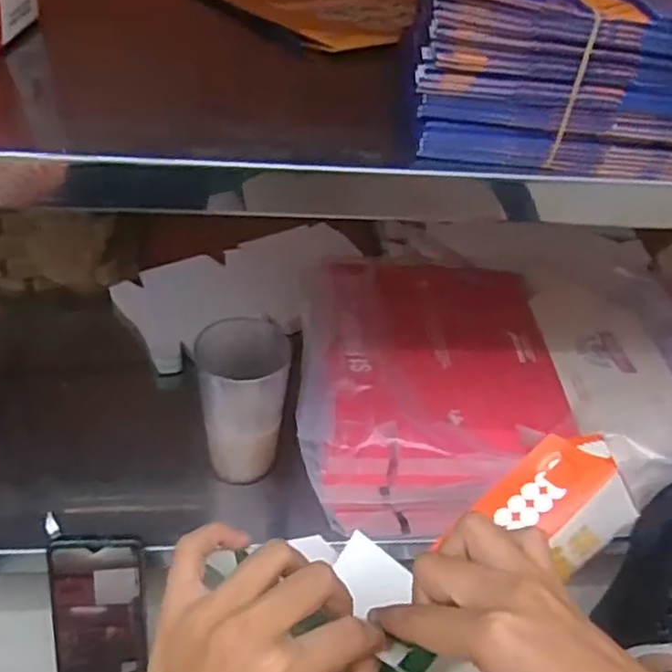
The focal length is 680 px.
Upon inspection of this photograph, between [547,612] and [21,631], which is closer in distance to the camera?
[547,612]

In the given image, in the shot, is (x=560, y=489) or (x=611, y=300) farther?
(x=611, y=300)

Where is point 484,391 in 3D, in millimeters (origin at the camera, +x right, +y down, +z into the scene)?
(142, 53, 644)

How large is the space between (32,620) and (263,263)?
498mm

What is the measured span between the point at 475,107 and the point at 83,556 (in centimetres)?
45.6

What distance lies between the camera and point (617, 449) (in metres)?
0.564

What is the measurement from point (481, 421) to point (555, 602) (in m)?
0.363

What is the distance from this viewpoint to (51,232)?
2.509 feet

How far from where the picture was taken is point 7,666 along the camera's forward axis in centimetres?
67.6

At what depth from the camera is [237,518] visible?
0.694 metres

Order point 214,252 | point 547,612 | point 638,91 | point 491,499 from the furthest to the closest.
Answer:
point 214,252 → point 638,91 → point 491,499 → point 547,612

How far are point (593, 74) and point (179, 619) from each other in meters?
0.336

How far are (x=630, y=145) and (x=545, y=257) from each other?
0.391 metres

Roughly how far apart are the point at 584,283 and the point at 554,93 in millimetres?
407

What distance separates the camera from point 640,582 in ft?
1.968

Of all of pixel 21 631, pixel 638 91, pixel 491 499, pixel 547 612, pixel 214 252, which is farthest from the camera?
pixel 214 252

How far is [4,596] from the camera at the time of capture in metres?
0.689

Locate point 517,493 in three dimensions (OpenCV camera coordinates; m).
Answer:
(0.084, 0.073, 0.311)

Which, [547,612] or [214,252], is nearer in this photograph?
[547,612]

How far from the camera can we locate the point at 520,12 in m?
0.353

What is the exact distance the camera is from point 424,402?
61.4 cm

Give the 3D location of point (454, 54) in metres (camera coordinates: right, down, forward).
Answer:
(0.063, -0.150, 0.366)

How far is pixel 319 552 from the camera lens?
0.456m
